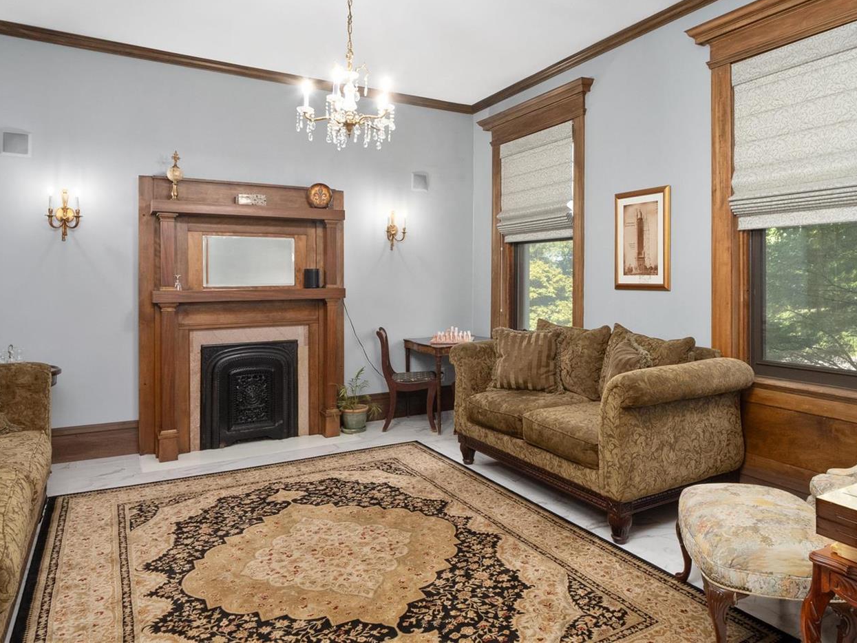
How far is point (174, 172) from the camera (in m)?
4.05
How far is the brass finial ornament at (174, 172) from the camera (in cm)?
411.7
